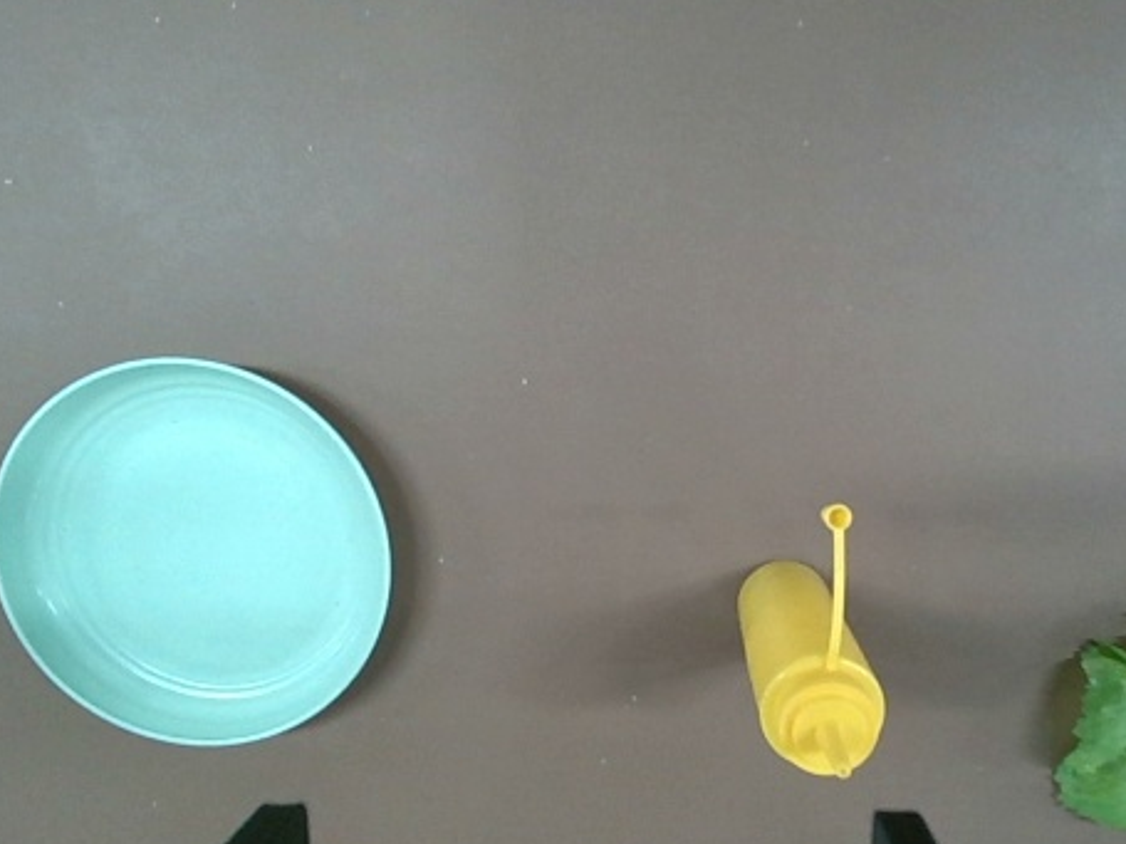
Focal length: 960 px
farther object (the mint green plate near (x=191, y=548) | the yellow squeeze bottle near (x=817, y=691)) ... the mint green plate
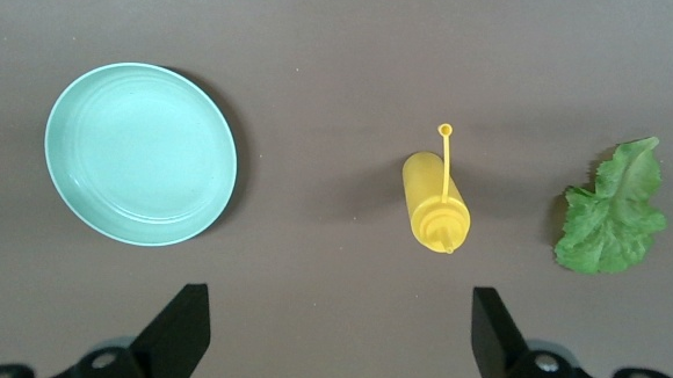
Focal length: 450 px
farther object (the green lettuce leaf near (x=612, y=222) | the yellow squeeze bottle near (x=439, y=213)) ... the green lettuce leaf
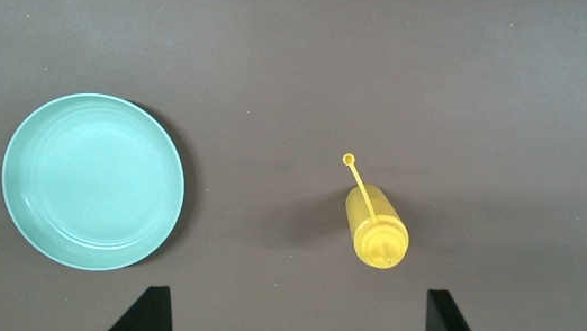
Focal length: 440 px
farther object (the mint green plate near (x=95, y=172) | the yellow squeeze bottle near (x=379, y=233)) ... the mint green plate
